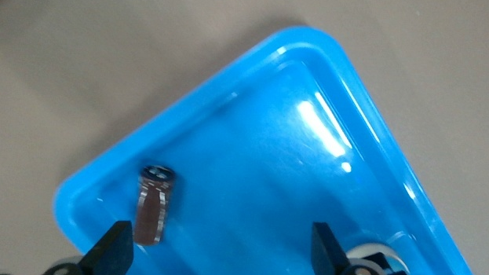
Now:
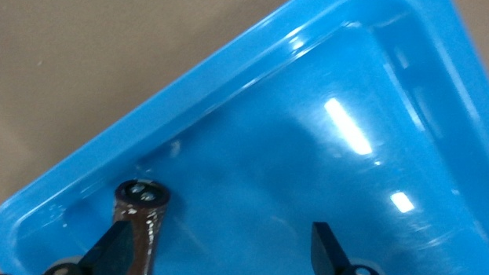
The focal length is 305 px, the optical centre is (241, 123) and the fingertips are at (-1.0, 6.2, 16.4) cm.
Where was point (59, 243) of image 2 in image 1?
[97, 213]
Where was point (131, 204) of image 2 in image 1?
[150, 179]
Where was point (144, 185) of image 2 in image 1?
[158, 168]
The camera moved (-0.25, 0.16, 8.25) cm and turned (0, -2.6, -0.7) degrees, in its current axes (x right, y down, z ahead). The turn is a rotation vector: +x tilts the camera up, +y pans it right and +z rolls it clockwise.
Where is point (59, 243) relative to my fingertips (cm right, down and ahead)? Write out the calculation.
Same point in image 1: (97, 213)
Lens distortion: small
Corrected for the turn = (97, 213) rotated by (0, 2.6, 0.7) degrees = (113, 210)
Parallax in x = 113 - 59 = 54 px
Pixels from centre = 113 - 241 = -128 px
Depth = (focal length * move right - pixels from centre * move ahead) / parallax = (305 * (-0.25) - (-128) * 8.25) / 54 = (-76.25 - (-1056)) / 54 = 979.75 / 54 = 18.1 cm
Right of the camera: about -10.9 cm
Down from the camera: about 7.3 cm
Offset = (right, down, depth) - fingertips = (-10.9, 7.3, 18.1) - (-1.0, 6.2, 16.4) = (-9.9, 1.1, 1.7) cm
Between the fingers? no
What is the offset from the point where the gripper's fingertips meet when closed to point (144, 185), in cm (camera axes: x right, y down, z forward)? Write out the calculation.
Same point in image 1: (158, 168)
Lens distortion: small
Corrected for the turn = (158, 168) rotated by (0, 2.6, 0.7) degrees = (172, 167)
Parallax in x = 172 - 144 = 28 px
Pixels from centre = 172 - 241 = -69 px
Depth = (focal length * move right - pixels from centre * move ahead) / parallax = (305 * (-0.25) - (-69) * 8.25) / 28 = (-76.25 - (-569.25)) / 28 = 493 / 28 = 17.6 cm
Right of the camera = (x - centre x) * depth / focal length = (144 - 241) * 17.6 / 305 = -5.6 cm
Down from the camera = (y - centre y) * depth / focal length = (185 - 123) * 17.6 / 305 = 3.6 cm
Offset = (right, down, depth) - fingertips = (-5.6, 3.6, 17.6) - (-1.0, 6.2, 16.4) = (-4.6, -2.6, 1.2) cm
Between the fingers? no
